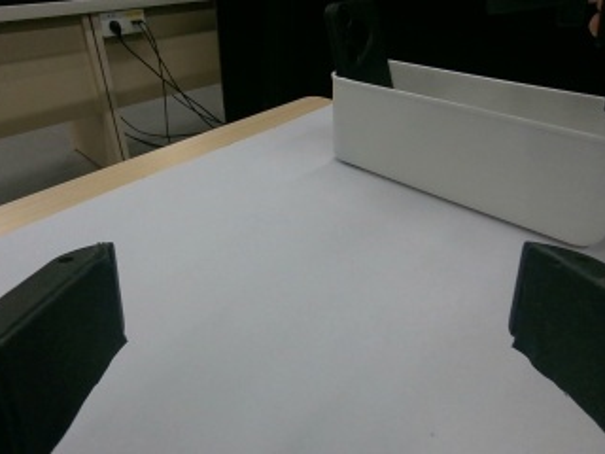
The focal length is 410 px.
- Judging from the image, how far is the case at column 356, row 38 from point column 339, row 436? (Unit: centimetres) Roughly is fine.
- Roughly 37 centimetres in a straight line.
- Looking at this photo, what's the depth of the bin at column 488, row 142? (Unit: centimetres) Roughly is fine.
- Somewhere near 34 centimetres.
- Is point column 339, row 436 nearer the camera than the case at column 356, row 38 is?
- yes
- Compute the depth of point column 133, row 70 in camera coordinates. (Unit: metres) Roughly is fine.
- Maybe 1.58 metres.
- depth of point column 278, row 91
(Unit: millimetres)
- The depth is 1515 millimetres.
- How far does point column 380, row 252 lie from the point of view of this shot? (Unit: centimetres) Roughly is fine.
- Close to 34 centimetres.
